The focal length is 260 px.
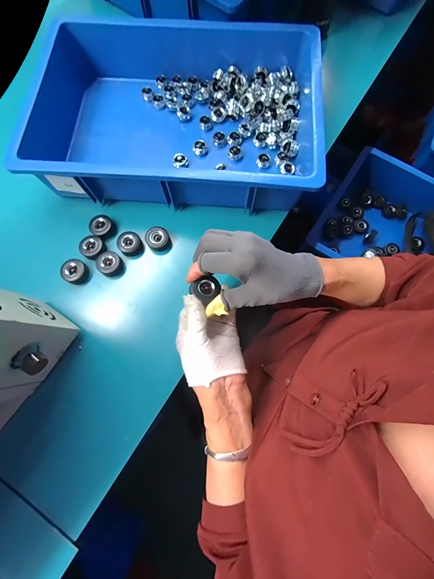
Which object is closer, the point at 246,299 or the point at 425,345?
the point at 425,345

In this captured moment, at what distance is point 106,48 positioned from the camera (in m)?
0.466

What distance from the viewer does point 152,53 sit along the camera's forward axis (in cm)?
47.3

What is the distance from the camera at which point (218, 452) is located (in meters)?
0.305

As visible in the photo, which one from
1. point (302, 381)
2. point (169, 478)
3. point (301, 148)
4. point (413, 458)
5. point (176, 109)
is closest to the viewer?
point (413, 458)

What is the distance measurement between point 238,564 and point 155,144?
1.973 feet

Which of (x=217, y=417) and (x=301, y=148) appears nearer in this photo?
(x=217, y=417)

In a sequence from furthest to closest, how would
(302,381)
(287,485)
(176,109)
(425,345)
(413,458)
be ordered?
(176,109), (302,381), (287,485), (425,345), (413,458)

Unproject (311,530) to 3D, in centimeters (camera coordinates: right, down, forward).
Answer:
(7.1, 18.0, 19.1)

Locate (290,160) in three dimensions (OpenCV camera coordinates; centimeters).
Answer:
(12.7, -22.2, 44.4)

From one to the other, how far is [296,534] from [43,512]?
0.319m

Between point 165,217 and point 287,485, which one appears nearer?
point 287,485

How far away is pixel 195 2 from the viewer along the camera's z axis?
444mm

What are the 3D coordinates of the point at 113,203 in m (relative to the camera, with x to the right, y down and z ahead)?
(-0.178, -0.148, 0.446)

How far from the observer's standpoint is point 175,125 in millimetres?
483

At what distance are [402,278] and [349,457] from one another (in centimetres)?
24.7

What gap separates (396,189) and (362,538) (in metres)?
0.731

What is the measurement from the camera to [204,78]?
0.502 meters

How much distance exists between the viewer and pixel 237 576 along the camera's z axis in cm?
25.8

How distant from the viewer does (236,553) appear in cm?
28.1

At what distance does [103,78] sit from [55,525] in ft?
2.388

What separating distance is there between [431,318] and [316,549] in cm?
19.9

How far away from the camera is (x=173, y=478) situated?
0.791m
